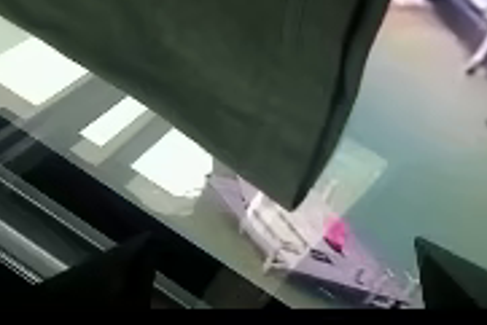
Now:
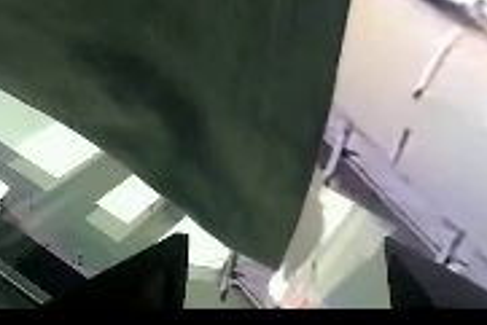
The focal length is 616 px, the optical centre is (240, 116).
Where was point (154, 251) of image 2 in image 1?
on the gripper
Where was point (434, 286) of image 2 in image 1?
on the gripper
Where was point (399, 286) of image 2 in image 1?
on the gripper
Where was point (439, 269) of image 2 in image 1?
on the gripper
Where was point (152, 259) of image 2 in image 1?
on the gripper
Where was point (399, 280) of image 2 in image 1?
on the gripper
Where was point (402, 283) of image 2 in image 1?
on the gripper
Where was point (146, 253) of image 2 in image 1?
on the gripper
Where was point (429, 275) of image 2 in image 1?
on the gripper
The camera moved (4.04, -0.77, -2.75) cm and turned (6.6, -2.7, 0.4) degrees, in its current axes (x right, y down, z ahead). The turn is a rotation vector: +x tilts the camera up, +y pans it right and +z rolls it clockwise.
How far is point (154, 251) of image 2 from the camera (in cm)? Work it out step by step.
In image 1: it moves with the camera, so can't triangulate
Estimated depth ~ 17.2 cm
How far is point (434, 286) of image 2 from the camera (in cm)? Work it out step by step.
In image 1: it moves with the camera, so can't triangulate
Estimated depth ~ 14.6 cm
